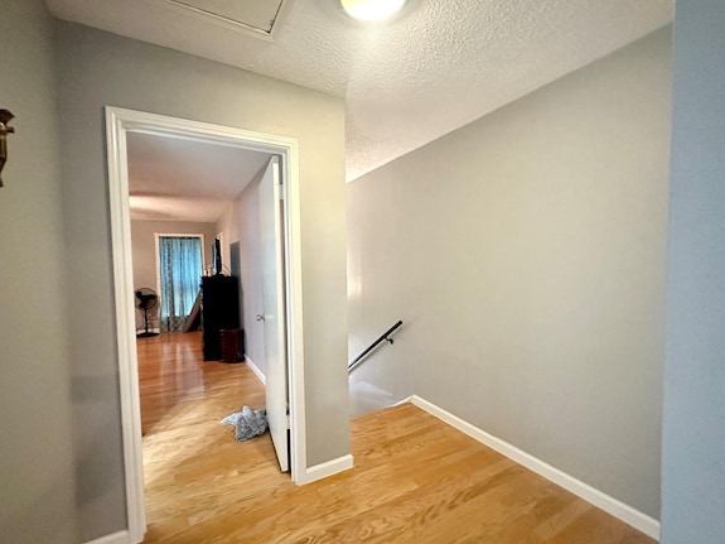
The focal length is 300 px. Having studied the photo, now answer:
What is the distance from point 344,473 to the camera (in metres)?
1.84

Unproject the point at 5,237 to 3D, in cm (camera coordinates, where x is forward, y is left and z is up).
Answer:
(84, 103, 10)

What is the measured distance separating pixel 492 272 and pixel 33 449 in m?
2.40

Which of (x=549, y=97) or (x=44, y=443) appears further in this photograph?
(x=549, y=97)

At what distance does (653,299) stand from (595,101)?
3.44 ft

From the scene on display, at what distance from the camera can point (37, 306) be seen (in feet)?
3.22

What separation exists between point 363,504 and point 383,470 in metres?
0.31

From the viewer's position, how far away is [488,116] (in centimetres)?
217

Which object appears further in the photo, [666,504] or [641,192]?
[641,192]

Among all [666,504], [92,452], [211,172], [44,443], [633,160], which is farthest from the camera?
[211,172]

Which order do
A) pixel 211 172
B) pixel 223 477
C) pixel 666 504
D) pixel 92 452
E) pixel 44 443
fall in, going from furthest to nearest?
pixel 211 172 → pixel 223 477 → pixel 92 452 → pixel 44 443 → pixel 666 504

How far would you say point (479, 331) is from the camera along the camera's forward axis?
2.26 m

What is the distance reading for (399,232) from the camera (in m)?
3.08

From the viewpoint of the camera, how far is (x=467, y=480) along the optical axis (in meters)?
1.79

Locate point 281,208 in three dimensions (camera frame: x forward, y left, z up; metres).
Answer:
(1.82, 0.49, 0.38)

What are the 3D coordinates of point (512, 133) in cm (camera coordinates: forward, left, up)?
(203, -98, 90)

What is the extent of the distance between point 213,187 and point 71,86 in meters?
2.59

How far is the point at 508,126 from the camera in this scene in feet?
6.74

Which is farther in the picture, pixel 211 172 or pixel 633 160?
pixel 211 172

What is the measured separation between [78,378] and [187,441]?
4.12ft

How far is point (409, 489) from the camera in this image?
5.61 feet

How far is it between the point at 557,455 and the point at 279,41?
2.69 meters

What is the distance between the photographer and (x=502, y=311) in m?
2.10
